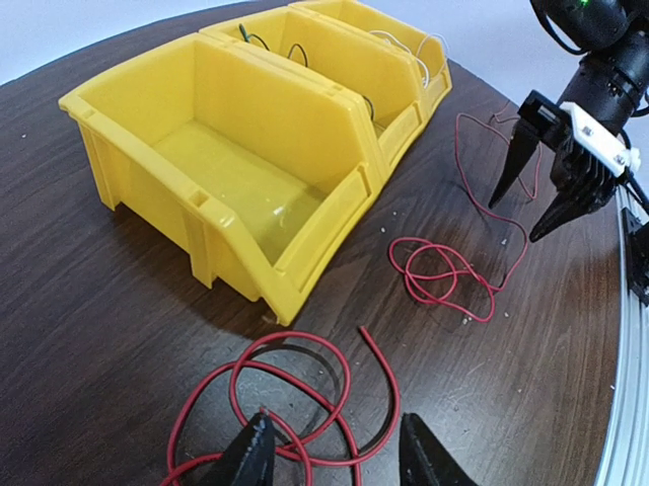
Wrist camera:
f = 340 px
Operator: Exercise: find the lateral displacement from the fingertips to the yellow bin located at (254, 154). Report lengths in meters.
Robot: Left by 0.065m
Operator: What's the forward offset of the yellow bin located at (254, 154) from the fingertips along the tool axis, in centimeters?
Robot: 19.9cm
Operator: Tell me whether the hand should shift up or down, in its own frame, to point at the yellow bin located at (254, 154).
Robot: Up
